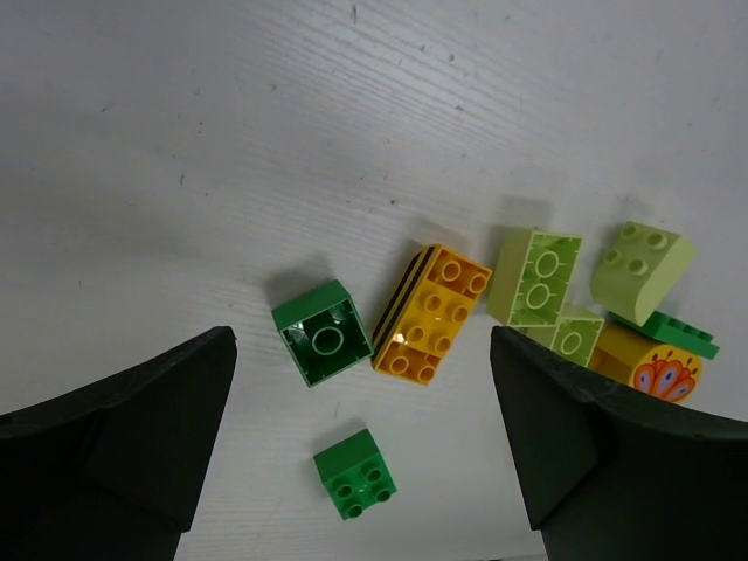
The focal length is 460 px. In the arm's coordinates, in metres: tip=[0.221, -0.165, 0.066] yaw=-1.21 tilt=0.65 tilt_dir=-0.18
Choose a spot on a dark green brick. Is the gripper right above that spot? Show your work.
Dark green brick: at (354, 473)
Going straight down, the gripper lands at: (326, 295)
Offset right in the image ≈ 0.010 m
Offset up in the image ≈ -0.096 m
Image right, in the arm's axes = (cos(yaw), sin(yaw)) = (cos(-1.21), sin(-1.21)) = (0.353, -0.936)
Image up, in the arm's axes = (-sin(yaw), cos(yaw)) = (0.936, 0.353)
Move = offset right × image right + offset up × image up = 0.010 × (0.353, -0.936) + (-0.096) × (0.936, 0.353) = (-0.086, -0.043) m
Target = tip + move = (0.221, -0.165) + (-0.086, -0.043) = (0.135, -0.208) m
Distance to move = √((-0.086)² + (-0.043)²) = 0.096 m
Lined up (within 0.02 m)? 0.096 ≥ 0.02, so no
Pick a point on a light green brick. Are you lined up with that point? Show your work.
Light green brick: at (533, 271)
Going straight down, the gripper lands at: (326, 295)
Offset right in the image ≈ 0.098 m
Offset up in the image ≈ -0.001 m
Image right, in the arm's axes = (cos(yaw), sin(yaw)) = (cos(-1.21), sin(-1.21)) = (0.353, -0.936)
Image up, in the arm's axes = (-sin(yaw), cos(yaw)) = (0.936, 0.353)
Move = offset right × image right + offset up × image up = 0.098 × (0.353, -0.936) + (-0.001) × (0.936, 0.353) = (0.034, -0.092) m
Target = tip + move = (0.221, -0.165) + (0.034, -0.092) = (0.255, -0.257) m
Distance to move = √(0.034² + (-0.092)²) = 0.098 m
Lined up (within 0.02 m)? 0.098 ≥ 0.02, so no
